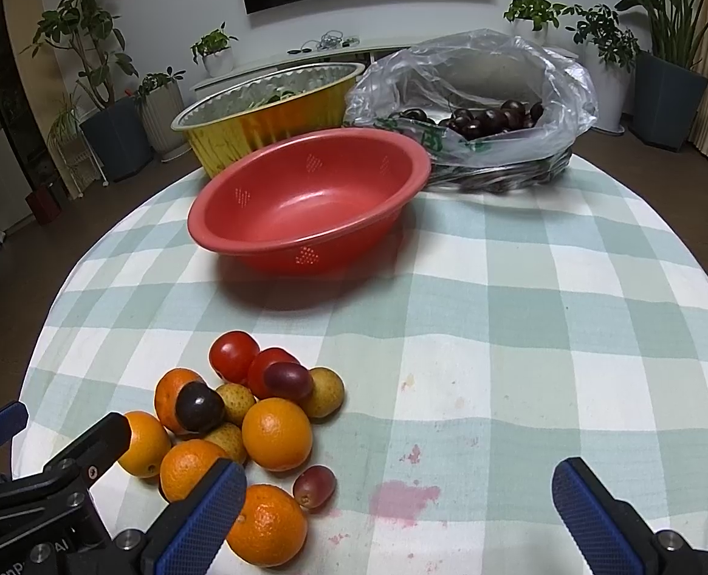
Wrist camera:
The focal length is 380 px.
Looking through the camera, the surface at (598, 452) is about 149 millimeters away.
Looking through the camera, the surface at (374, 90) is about 374 millimeters away.
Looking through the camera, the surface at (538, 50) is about 259 millimeters away.
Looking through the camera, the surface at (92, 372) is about 257 millimeters away.
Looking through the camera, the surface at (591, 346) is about 196 millimeters away.
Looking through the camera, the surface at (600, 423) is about 160 millimeters away.
